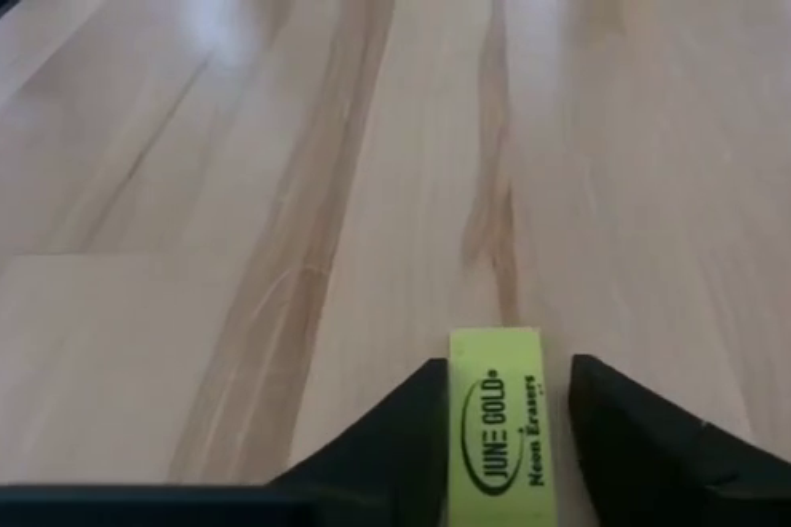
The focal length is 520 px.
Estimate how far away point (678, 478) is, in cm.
6.3
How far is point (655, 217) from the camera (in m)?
0.110
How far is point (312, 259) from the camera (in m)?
0.108
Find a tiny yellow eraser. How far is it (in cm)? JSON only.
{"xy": [507, 511], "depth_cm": 7.9}
